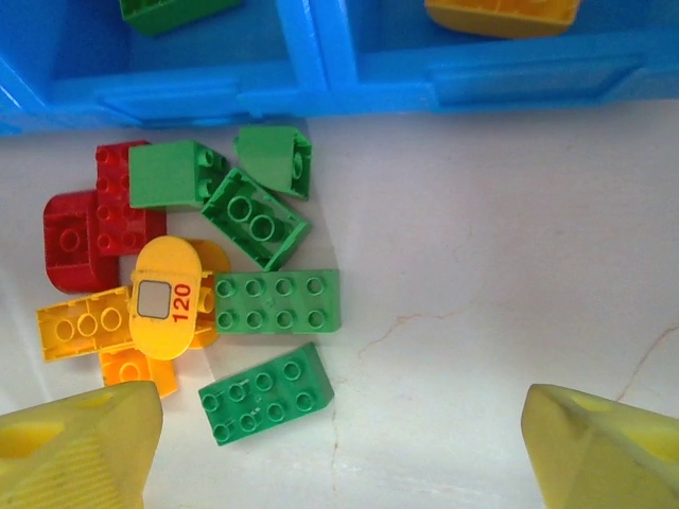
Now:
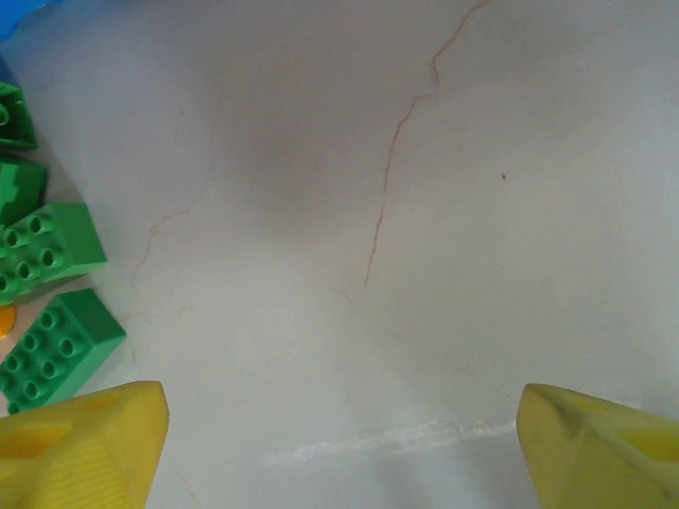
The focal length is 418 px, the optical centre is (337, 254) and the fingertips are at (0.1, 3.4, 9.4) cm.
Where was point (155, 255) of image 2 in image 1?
[393, 340]
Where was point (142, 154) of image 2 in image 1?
[415, 252]
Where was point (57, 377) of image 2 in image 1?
[278, 421]
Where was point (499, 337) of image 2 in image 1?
out of view
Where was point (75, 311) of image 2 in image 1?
[313, 368]
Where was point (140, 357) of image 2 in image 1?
[340, 420]
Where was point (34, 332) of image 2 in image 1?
[270, 374]
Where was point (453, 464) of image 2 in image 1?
out of view
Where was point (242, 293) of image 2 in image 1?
[467, 404]
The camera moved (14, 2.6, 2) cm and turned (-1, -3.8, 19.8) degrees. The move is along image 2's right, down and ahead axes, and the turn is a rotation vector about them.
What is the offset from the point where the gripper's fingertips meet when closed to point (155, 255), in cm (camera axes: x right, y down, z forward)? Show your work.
Match in image 1: (393, 340)
Lens distortion: small
Without the rotation = (393, 340) rotated by (1, 3.8, -19.8) degrees = (446, 305)
Parallax in x = 446 - 155 = 291 px
Pixels from centre = 446 - 337 = 109 px
Depth = (focal length * move right - pixels from centre * move ahead) / parallax = (418 * 14 - 109 * 2) / 291 = (5852 - 218) / 291 = 5634 / 291 = 19.4 cm
Right of the camera = (x - centre x) * depth / focal length = (155 - 337) * 19.4 / 418 = -8.4 cm
Down from the camera = (y - centre y) * depth / focal length = (255 - 254) * 19.4 / 418 = 0.0 cm
From the fingertips = (right, down, depth) - fingertips = (-8.4, 0.0, 19.4) - (0.1, 3.4, 9.4) = (-8.5, -3.4, 10.0) cm
Between the fingers? no
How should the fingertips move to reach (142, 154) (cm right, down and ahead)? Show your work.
Match in image 1: (415, 252)
Lens distortion: small
Without the rotation = (415, 252) rotated by (1, 3.8, -19.8) degrees = (437, 213)
Parallax in x = 437 - 142 = 295 px
Pixels from centre = 437 - 337 = 100 px
Depth = (focal length * move right - pixels from centre * move ahead) / parallax = (418 * 14 - 100 * 2) / 295 = (5852 - 200) / 295 = 5652 / 295 = 19.2 cm
Right of the camera = (x - centre x) * depth / focal length = (142 - 337) * 19.2 / 418 = -9.0 cm
Down from the camera = (y - centre y) * depth / focal length = (154 - 254) * 19.2 / 418 = -4.6 cm
From the fingertips = (right, down, depth) - fingertips = (-9.0, -4.6, 19.2) - (0.1, 3.4, 9.4) = (-9.1, -8.0, 9.8) cm
Between the fingers? no
